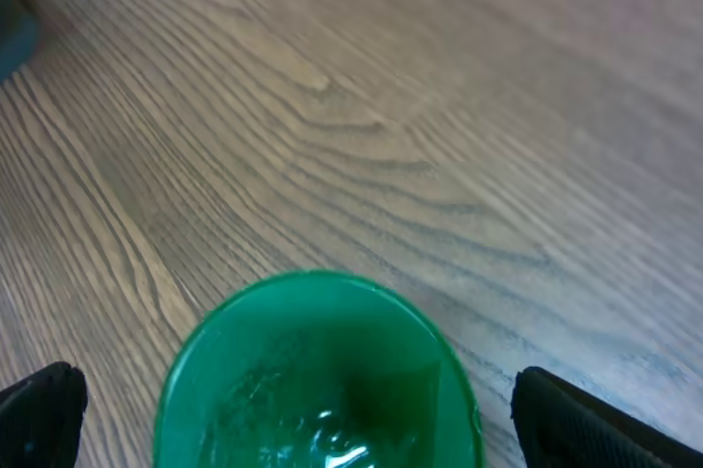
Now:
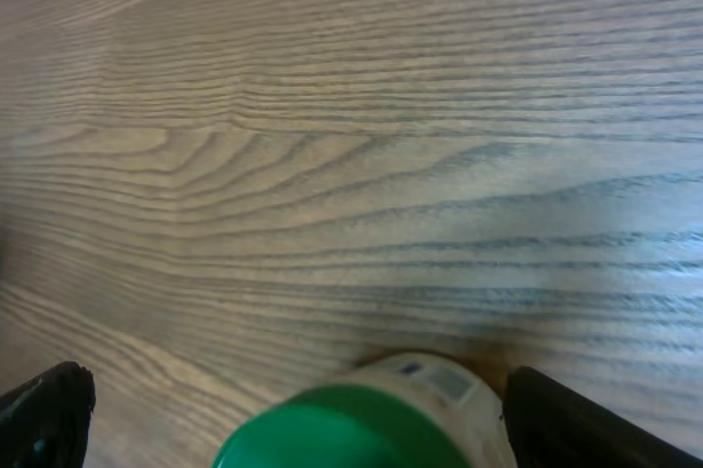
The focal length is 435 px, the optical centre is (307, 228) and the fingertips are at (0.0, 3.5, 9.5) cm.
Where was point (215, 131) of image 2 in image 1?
[383, 124]
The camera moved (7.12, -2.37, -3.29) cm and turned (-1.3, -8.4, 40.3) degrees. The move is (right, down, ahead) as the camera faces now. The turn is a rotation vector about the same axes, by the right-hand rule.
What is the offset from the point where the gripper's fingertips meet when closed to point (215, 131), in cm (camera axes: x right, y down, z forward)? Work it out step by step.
Same point in image 1: (383, 124)
Lens distortion: small
With the camera's turn undone = (383, 124) rotated by (1.3, 8.4, -40.3) degrees = (353, 65)
Parallax in x = 353 - 215 = 138 px
Pixels from centre = 353 - 307 = 46 px
Depth = (focal length * move right - pixels from centre * move ahead) / parallax = (435 * 7.12 - 46 * (-3.29)) / 138 = (3097.2 - (-151.34)) / 138 = 3248.54 / 138 = 23.5 cm
Right of the camera = (x - centre x) * depth / focal length = (215 - 307) * 23.5 / 435 = -5.0 cm
Down from the camera = (y - centre y) * depth / focal length = (131 - 228) * 23.5 / 435 = -5.2 cm
From the fingertips = (right, down, depth) - fingertips = (-5.0, -5.2, 23.5) - (0.0, 3.5, 9.5) = (-5.0, -8.7, 14.0) cm
Between the fingers? no
